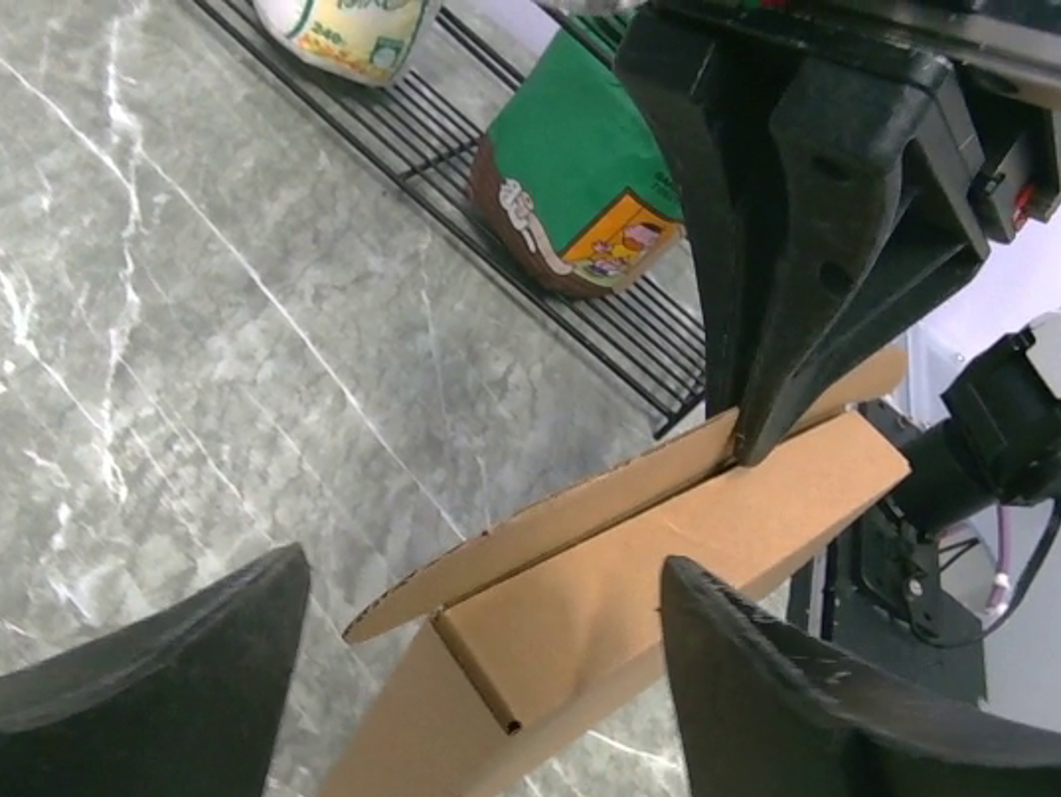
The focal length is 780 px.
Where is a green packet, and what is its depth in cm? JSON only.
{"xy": [573, 186], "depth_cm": 40.4}
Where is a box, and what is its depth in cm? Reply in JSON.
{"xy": [534, 643], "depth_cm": 15.9}
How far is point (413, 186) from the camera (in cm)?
45.9
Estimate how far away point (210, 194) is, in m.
0.38
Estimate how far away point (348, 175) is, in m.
0.44
